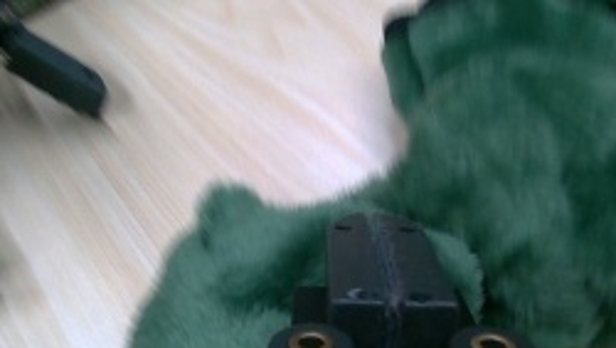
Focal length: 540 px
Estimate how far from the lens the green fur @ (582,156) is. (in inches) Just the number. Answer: 5.0
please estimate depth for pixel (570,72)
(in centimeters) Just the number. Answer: 14.1
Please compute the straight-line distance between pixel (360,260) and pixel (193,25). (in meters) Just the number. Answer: 0.209
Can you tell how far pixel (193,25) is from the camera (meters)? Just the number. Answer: 0.265
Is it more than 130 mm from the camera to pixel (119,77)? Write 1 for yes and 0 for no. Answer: 1
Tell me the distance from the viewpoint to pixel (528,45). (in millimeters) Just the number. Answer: 159
